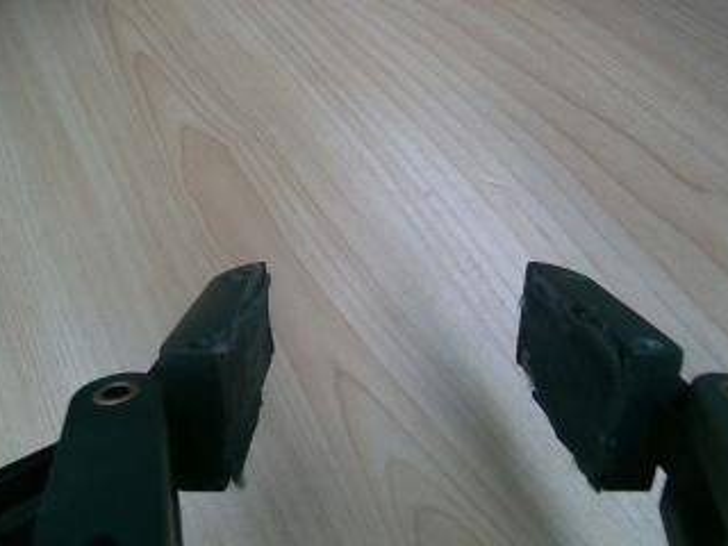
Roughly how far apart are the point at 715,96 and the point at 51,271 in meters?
0.254

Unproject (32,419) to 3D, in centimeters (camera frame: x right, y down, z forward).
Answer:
(-11.7, 5.2, 17.1)

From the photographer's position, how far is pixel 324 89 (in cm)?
20.4

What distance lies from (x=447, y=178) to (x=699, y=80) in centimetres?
9.4

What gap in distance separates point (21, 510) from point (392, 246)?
0.417 feet

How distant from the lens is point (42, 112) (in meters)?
0.231

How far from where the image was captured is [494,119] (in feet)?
0.601

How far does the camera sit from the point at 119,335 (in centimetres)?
17.7

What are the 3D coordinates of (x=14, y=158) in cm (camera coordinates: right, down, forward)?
(-16.1, -5.3, 22.3)

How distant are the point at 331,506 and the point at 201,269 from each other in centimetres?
9.4

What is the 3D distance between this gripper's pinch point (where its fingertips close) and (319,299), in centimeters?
6.0

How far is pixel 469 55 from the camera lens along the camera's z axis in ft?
0.647

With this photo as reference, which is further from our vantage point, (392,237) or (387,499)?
(392,237)

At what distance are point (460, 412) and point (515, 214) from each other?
0.224ft

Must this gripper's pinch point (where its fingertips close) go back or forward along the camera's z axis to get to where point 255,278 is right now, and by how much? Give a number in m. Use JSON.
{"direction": "back", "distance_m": 0.018}

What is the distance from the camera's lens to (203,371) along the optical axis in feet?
0.227

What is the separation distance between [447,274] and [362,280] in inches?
1.11

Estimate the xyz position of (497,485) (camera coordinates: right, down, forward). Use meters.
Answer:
(0.037, 0.059, 0.136)

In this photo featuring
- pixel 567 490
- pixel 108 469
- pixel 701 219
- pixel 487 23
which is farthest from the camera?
pixel 487 23

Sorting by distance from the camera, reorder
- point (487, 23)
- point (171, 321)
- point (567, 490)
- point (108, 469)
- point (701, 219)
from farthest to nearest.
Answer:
point (487, 23), point (171, 321), point (701, 219), point (567, 490), point (108, 469)

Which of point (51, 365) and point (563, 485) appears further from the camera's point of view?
point (51, 365)

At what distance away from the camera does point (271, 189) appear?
0.189m

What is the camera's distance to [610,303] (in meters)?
0.083

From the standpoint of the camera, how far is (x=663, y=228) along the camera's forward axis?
156 millimetres

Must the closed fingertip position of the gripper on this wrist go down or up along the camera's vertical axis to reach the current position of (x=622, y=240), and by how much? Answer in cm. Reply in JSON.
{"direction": "up", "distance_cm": 1.9}

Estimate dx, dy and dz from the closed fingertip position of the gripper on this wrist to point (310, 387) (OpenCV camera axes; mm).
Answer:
(-24, 28, 44)
